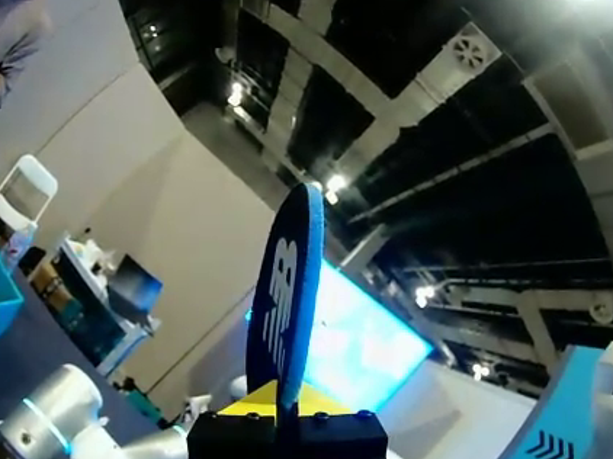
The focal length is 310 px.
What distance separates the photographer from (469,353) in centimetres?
602.3

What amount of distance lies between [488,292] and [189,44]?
7.550 meters

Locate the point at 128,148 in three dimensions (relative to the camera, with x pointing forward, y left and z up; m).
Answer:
(2.193, 1.457, 0.712)

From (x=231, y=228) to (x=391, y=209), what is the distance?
405.6 cm

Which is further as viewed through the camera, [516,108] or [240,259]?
[516,108]

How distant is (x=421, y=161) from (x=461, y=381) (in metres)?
3.250

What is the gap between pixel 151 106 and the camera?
218.3cm

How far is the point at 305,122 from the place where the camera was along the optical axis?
5635 millimetres

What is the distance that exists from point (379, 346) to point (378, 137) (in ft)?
12.253

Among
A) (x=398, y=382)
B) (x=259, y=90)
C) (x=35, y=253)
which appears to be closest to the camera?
(x=398, y=382)

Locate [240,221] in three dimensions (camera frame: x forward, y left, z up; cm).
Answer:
(233.7, 50.8, 6.6)

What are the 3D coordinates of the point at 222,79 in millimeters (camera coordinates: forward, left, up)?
(6271, 1839, 3491)

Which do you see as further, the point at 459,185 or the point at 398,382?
the point at 459,185

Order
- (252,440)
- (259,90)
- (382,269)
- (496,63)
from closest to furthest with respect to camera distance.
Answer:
(252,440) → (496,63) → (259,90) → (382,269)

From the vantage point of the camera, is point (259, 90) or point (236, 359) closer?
point (236, 359)

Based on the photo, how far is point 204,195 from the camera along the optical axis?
235.3 cm

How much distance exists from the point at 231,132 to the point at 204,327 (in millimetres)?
5909

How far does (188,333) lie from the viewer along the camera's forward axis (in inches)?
80.56

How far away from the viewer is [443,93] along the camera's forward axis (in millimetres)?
3257

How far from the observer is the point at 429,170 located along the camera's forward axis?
4.491m

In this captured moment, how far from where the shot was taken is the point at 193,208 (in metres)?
2.312

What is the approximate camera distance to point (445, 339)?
254.15 inches

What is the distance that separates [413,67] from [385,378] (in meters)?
3.552
